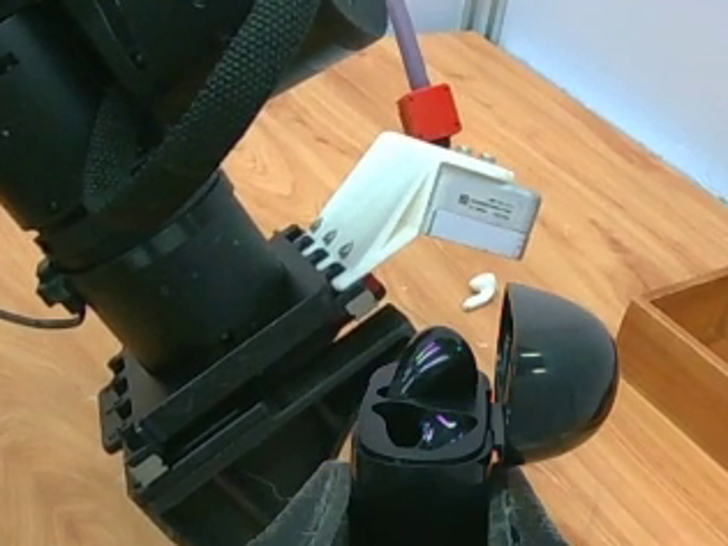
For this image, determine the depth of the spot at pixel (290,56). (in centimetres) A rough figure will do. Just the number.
23

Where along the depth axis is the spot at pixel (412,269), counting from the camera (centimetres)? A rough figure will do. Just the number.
56

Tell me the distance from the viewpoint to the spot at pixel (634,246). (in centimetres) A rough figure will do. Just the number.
62

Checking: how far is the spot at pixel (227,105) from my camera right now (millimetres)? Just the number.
232

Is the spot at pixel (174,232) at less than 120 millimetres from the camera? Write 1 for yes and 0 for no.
0

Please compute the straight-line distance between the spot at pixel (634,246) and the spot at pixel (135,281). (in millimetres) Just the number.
442

